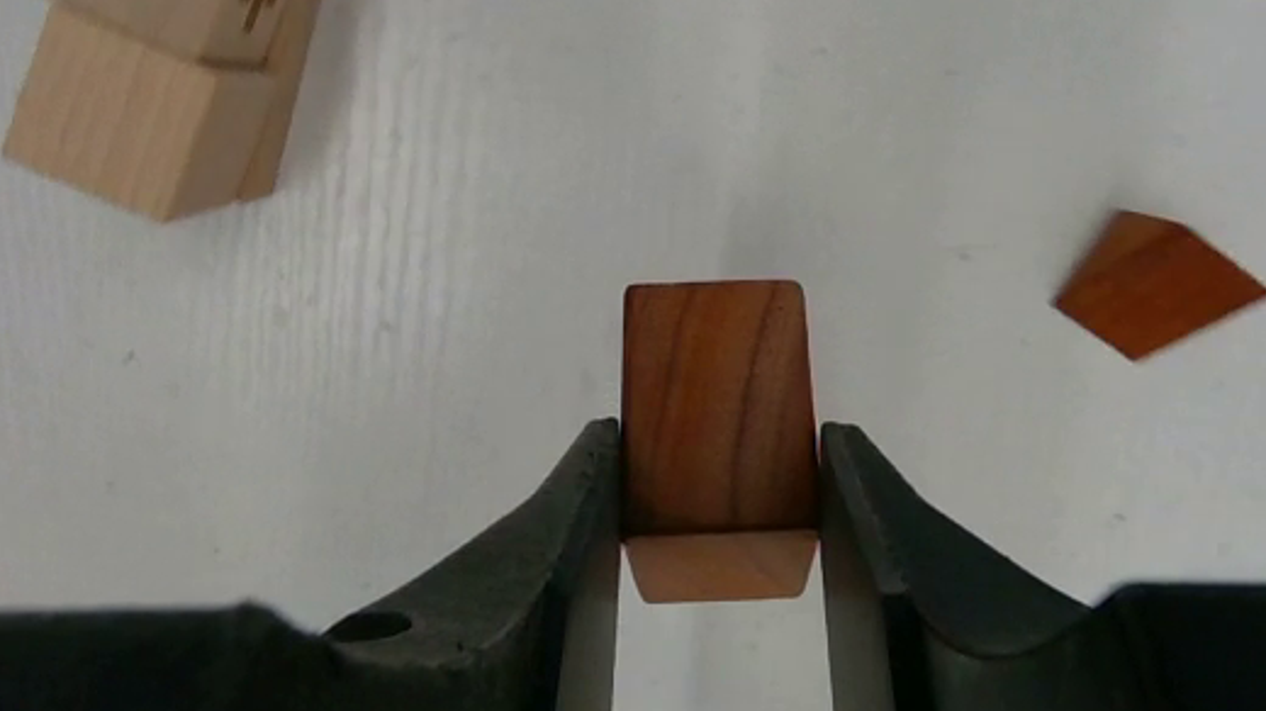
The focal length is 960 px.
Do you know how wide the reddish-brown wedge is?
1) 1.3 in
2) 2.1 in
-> 1
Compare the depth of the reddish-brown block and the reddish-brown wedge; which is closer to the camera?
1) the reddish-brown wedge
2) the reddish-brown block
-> 2
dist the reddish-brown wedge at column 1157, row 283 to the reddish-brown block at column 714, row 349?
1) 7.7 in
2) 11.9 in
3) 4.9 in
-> 3
